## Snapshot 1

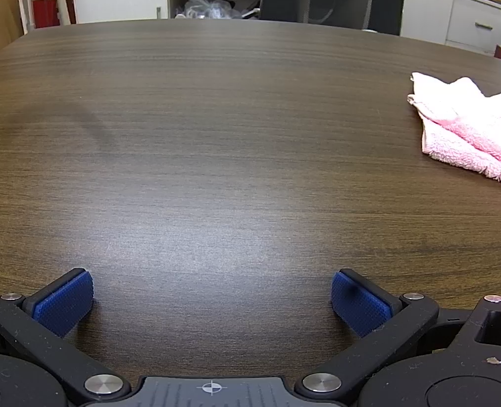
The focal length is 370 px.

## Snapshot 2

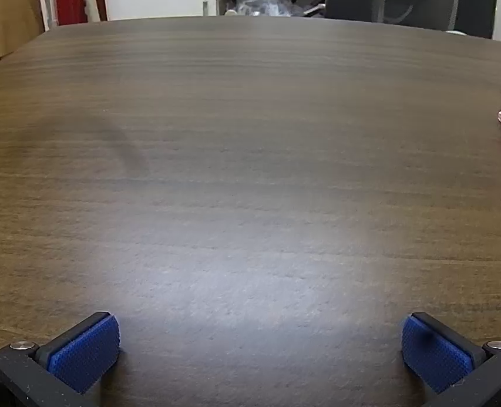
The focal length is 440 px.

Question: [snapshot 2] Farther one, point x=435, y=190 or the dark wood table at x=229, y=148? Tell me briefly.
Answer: Farther: the dark wood table at x=229, y=148

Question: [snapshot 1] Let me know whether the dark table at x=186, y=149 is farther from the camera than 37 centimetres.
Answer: Nope.

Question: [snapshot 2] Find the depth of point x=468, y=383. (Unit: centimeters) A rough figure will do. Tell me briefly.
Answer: Point x=468, y=383 sits about 8 centimetres away.

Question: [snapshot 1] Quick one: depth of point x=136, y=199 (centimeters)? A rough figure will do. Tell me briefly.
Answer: 19 centimetres, roughly.

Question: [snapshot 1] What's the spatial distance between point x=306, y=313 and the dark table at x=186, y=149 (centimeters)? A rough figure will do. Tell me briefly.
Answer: Roughly 13 centimetres.

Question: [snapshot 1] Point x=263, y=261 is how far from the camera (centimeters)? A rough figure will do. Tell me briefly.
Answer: 17 centimetres or so.

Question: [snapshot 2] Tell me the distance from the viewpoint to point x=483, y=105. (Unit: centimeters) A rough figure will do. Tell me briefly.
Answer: Around 31 centimetres.

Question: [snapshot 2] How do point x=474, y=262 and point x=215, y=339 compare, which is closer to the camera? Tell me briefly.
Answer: Point x=215, y=339, I think.

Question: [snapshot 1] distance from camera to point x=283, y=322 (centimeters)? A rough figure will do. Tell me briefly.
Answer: Depth: 14 centimetres.

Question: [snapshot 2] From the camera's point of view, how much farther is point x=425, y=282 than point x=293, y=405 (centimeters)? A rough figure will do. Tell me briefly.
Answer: Estimated 4 centimetres.

